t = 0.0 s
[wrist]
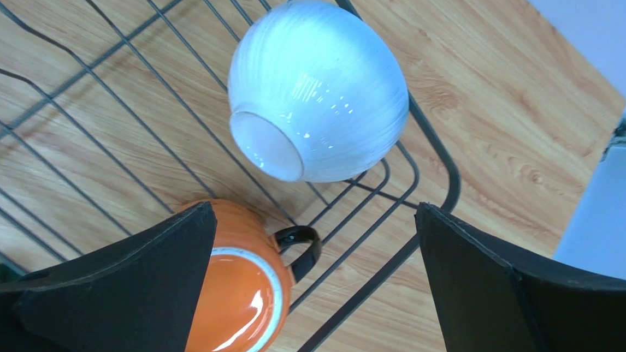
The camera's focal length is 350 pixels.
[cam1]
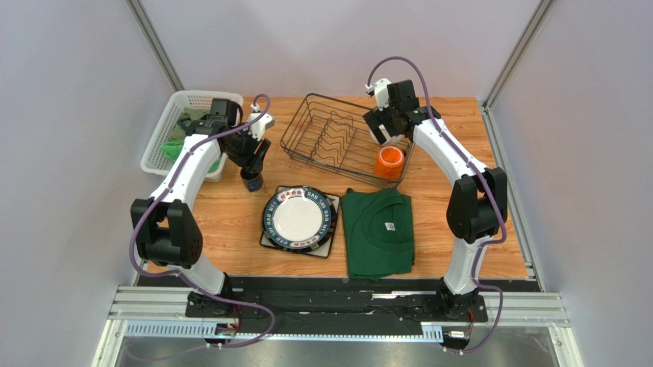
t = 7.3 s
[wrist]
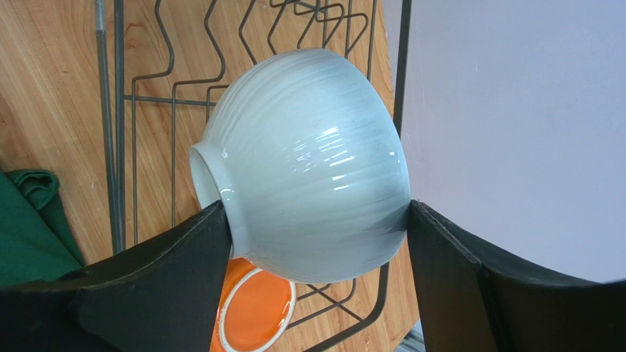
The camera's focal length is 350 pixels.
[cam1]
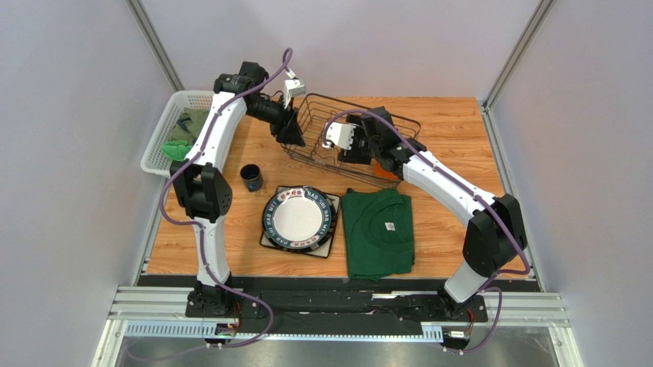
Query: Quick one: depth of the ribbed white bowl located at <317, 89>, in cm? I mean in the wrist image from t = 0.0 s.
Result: about 17.5 cm
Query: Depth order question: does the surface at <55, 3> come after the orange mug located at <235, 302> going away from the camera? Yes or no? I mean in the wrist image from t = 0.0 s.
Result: yes
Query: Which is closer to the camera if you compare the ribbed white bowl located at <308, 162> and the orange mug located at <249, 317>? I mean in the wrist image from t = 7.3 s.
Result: the ribbed white bowl
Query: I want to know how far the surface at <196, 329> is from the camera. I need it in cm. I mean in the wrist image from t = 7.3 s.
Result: about 10.9 cm
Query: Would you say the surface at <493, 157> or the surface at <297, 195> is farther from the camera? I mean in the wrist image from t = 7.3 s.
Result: the surface at <493, 157>
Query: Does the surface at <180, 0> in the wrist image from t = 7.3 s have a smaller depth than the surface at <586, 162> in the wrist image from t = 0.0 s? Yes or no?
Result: yes
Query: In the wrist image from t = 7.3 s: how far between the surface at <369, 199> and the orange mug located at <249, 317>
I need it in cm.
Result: about 17.0 cm
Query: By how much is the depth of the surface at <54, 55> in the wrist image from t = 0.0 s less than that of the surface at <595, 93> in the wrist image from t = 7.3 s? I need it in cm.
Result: 11.4 cm
